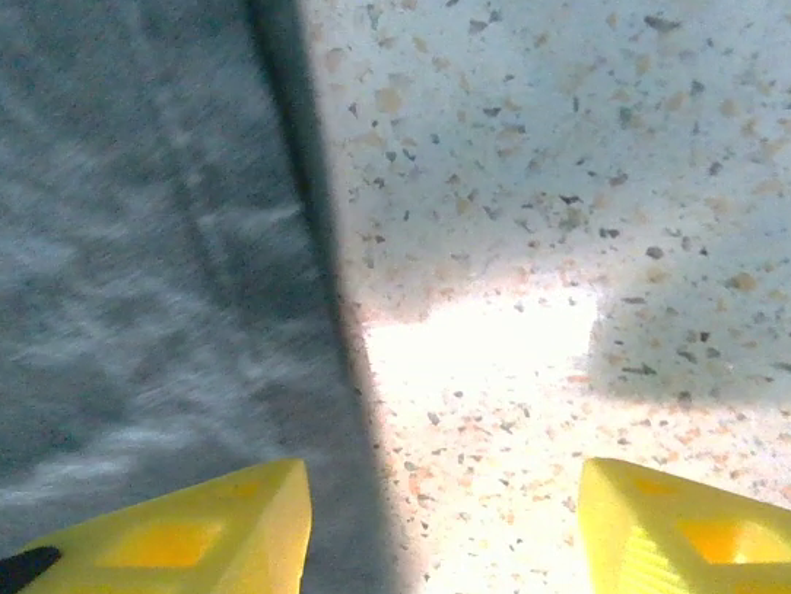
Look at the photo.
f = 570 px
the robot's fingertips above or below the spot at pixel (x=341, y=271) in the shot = below
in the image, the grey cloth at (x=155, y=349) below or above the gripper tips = above
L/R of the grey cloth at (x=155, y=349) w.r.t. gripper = left
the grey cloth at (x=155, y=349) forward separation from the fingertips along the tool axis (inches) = 1.5
